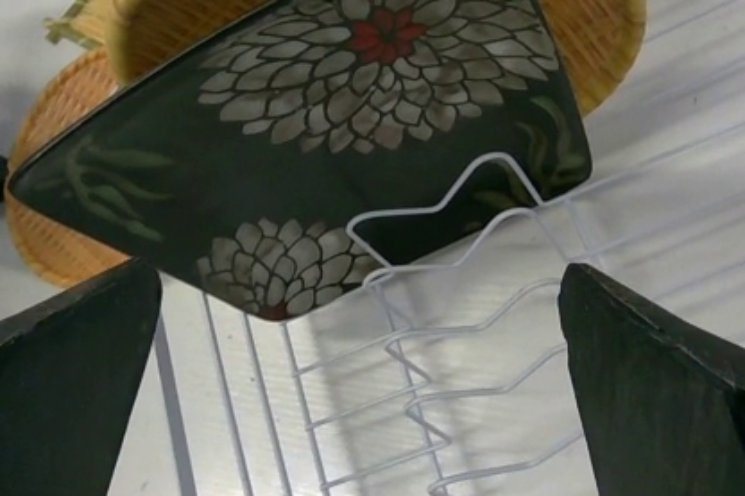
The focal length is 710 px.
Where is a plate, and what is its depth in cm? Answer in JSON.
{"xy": [344, 102], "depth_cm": 26.8}
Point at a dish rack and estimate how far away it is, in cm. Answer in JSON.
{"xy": [385, 462], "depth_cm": 36.5}
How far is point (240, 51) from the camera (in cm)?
22.6
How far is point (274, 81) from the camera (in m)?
0.247
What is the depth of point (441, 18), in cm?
23.9
